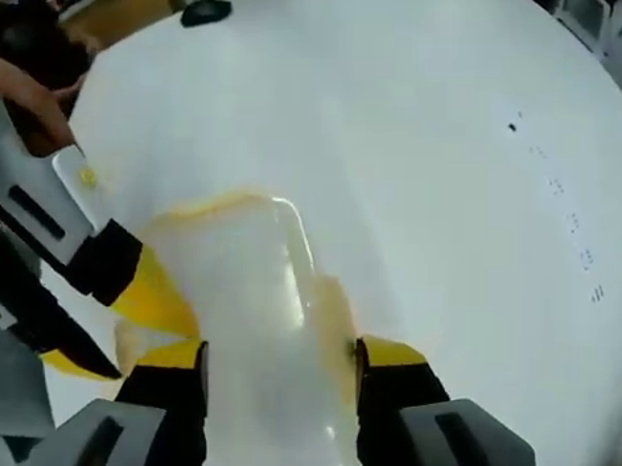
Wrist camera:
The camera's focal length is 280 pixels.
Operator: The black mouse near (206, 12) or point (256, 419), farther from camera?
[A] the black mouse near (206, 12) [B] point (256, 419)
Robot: A
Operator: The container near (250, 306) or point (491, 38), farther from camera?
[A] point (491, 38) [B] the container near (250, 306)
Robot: A
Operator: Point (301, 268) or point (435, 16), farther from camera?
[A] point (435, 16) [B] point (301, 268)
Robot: A
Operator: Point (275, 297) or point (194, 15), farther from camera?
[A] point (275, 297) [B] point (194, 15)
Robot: B
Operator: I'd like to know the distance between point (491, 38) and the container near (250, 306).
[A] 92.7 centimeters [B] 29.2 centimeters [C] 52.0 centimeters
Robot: C
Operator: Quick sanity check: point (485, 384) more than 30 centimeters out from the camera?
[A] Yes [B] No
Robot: B
